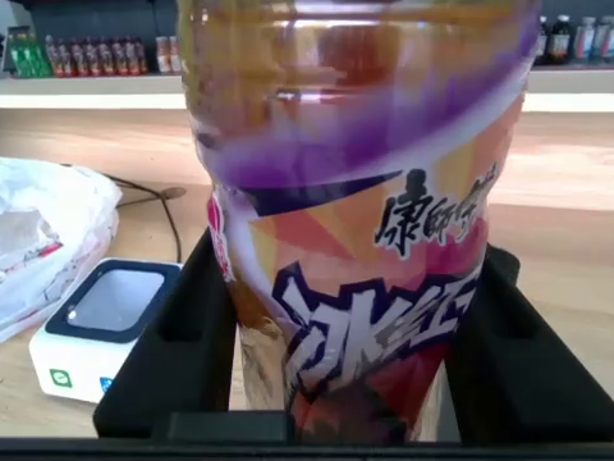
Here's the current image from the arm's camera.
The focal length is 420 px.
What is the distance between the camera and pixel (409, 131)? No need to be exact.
6 cm

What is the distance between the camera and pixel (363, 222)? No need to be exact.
7 cm

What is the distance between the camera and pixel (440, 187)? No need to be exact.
7 cm

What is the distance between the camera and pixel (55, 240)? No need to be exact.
57 cm

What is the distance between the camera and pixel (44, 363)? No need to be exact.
32 cm

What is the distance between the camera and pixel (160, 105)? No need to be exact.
55 cm

